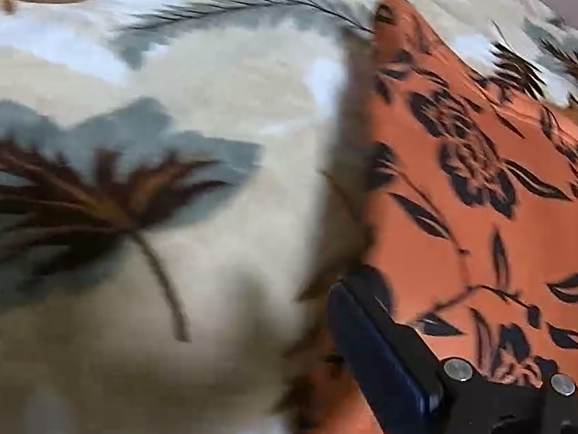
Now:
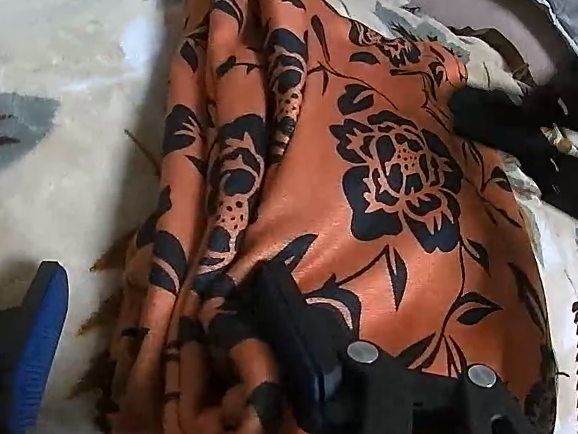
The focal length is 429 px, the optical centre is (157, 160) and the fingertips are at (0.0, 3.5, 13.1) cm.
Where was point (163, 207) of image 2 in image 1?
[365, 242]
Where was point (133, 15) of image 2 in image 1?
[314, 53]
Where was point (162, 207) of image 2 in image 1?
[365, 242]
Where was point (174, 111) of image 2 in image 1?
[373, 149]
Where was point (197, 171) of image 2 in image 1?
[400, 208]
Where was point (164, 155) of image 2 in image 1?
[365, 192]
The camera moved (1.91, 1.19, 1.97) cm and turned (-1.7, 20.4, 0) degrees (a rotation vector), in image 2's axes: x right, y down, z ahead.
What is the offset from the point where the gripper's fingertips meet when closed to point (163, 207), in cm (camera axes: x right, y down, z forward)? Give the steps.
In image 1: (365, 242)
Lens distortion: too large to triangulate
Depth ≈ 13.6 cm
Right of the camera = (x - centre x) * depth / focal length = (163 - 157) * 13.6 / 429 = 0.2 cm
Down from the camera = (y - centre y) * depth / focal length = (207 - 160) * 13.6 / 429 = 1.5 cm
From the fingertips = (right, down, depth) - fingertips = (0.2, 1.5, 13.6) - (0.0, 3.5, 13.1) = (0.2, -2.0, 0.5) cm
Between the fingers? maybe
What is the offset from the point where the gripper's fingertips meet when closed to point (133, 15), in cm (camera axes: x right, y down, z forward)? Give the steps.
In image 1: (314, 53)
Lens distortion: significant, but it mostly cancels in the depth
With the camera's turn undone = (314, 53) rotated by (1.7, -20.4, 0) degrees = (155, 46)
Shift in y = 46 - 15 = 31 px
Pixels from centre = 46 - 160 = -114 px
Depth = (focal length * move down - pixels from centre * move ahead) / shift = (429 * 1.19 - (-114) * 1.97) / 31 = (510.51 - (-224.58)) / 31 = 735.09 / 31 = 23.7 cm
Right of the camera ≈ -1.3 cm
Down from the camera ≈ -8.4 cm
From the fingertips = (right, down, depth) - fingertips = (-1.3, -8.4, 23.7) - (0.0, 3.5, 13.1) = (-1.3, -11.9, 10.6) cm
Between the fingers? no
